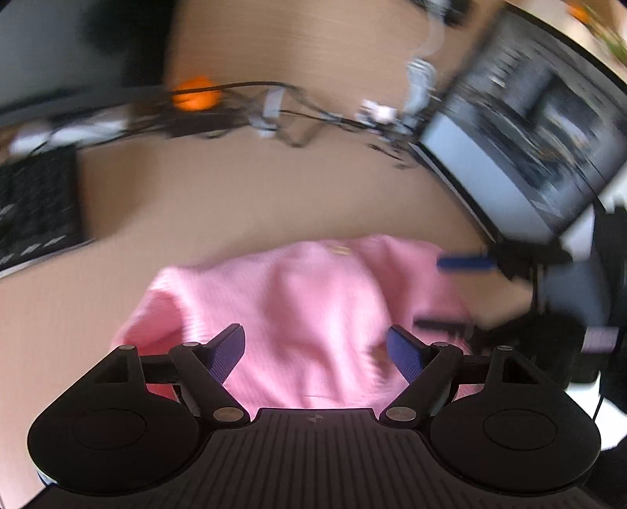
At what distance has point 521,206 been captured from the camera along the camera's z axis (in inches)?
16.48

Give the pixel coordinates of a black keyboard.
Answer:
[35,203]

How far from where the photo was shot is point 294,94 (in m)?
0.458

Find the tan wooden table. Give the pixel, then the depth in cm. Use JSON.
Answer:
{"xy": [242, 188], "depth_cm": 35.0}

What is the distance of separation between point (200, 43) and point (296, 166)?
238mm

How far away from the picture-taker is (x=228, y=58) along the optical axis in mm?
354

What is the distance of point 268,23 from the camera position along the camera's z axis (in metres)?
0.328

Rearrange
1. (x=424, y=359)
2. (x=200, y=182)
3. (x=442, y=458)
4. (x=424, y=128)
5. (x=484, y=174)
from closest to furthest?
(x=442, y=458), (x=424, y=359), (x=200, y=182), (x=484, y=174), (x=424, y=128)

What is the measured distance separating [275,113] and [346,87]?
0.184 m

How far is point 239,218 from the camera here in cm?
32.2

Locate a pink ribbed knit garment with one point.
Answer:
[313, 305]

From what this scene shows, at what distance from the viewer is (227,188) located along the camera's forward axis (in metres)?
0.341

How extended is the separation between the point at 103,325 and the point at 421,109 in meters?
0.663

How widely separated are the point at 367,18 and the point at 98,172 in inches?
18.44

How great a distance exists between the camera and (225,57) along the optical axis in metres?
0.351

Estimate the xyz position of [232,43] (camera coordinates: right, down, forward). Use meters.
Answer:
(-0.111, -0.307, 0.335)

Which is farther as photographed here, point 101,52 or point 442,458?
point 101,52

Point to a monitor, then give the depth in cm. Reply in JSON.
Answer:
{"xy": [529, 129], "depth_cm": 38.9}

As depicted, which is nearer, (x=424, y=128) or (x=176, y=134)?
(x=176, y=134)

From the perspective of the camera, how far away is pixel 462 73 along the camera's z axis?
45.8 centimetres

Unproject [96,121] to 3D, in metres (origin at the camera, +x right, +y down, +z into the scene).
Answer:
(-0.287, -0.181, 0.291)
